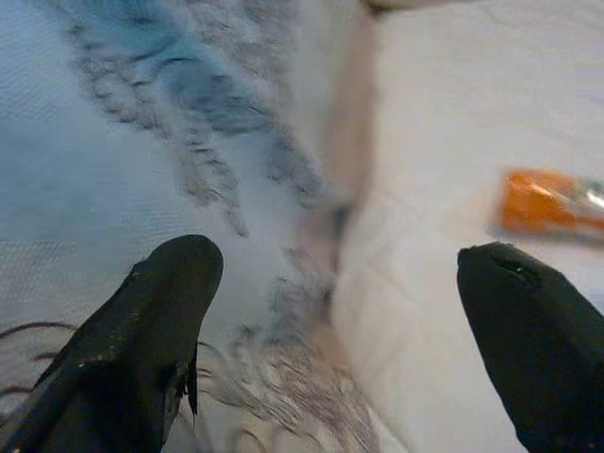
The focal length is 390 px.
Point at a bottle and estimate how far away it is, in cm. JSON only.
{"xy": [547, 199], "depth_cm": 33.4}
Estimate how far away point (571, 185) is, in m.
0.336
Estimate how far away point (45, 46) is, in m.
0.133
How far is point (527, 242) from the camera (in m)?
0.365
